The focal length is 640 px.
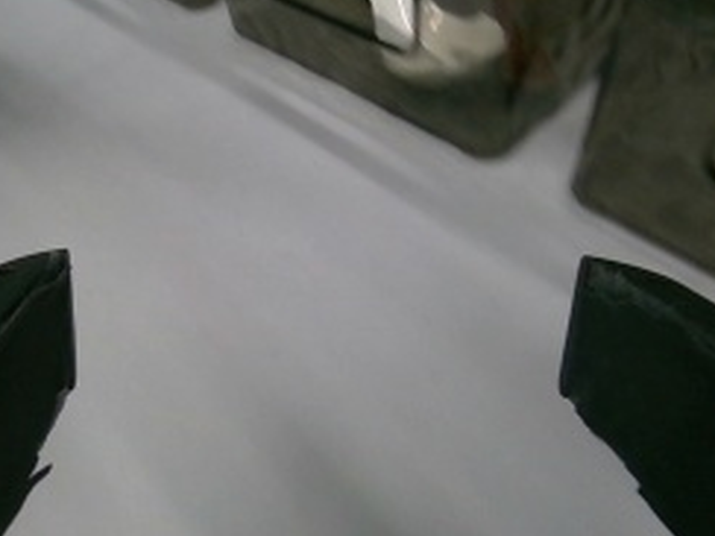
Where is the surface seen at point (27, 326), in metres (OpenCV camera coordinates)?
(-0.040, 0.007, 0.073)

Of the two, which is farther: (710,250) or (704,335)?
(710,250)

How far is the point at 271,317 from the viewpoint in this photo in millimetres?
198

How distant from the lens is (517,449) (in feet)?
0.558

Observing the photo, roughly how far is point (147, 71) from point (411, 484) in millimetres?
216

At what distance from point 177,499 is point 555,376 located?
0.106m

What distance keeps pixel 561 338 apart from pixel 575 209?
4.8 centimetres

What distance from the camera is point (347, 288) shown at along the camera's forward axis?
202 mm

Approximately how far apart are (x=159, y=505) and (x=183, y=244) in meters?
0.089

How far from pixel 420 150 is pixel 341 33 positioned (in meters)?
0.054

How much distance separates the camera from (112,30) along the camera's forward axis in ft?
1.005

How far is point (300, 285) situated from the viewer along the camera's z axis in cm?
20.4

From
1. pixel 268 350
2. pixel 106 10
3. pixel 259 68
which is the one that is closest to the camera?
pixel 268 350

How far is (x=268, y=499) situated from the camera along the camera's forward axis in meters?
0.165

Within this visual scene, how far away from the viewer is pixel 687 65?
161 mm

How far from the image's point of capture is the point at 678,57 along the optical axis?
16.1 centimetres

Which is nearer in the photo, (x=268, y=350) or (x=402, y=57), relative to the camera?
(x=268, y=350)

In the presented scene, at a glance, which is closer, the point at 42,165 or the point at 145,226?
the point at 145,226

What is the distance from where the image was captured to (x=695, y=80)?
161mm

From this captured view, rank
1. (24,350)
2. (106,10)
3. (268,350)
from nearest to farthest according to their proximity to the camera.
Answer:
(24,350) < (268,350) < (106,10)

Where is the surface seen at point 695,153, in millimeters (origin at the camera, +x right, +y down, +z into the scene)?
(84, -29, 174)

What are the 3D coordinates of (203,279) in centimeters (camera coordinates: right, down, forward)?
(-5.2, 0.4, 20.8)
